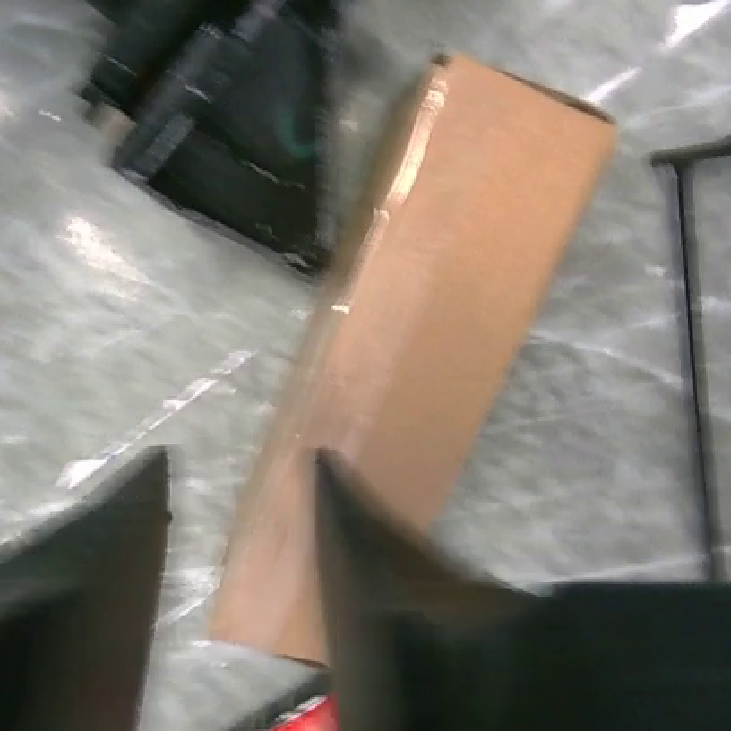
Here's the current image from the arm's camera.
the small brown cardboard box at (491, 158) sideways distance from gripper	Right 6.2 cm
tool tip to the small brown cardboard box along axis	7.4 cm
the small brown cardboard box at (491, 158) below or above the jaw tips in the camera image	Above
